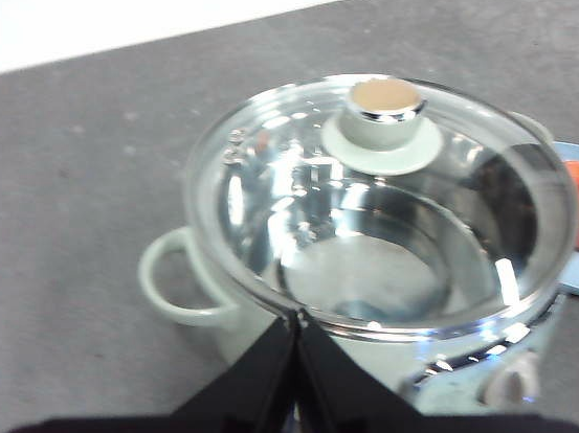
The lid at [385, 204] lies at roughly 41.1 centimeters from the camera.
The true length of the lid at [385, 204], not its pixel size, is 23.2 centimeters.
